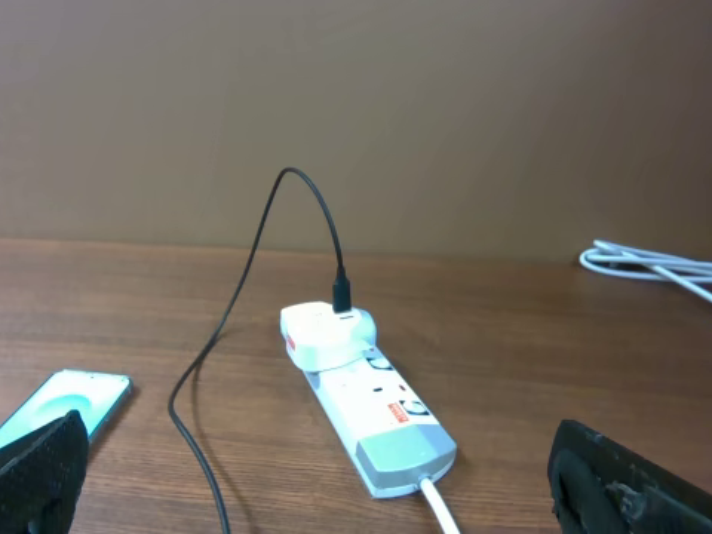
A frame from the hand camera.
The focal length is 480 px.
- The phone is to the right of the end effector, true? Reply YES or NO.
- NO
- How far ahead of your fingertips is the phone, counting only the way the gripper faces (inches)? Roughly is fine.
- 9in forward.
